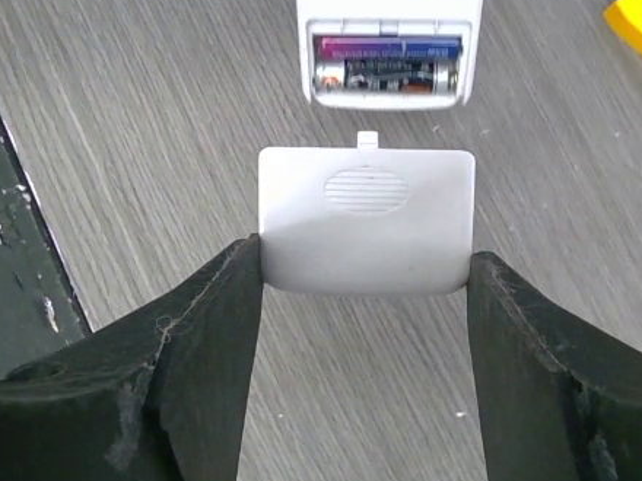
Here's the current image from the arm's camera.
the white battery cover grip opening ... 48 mm
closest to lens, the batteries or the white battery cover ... The white battery cover
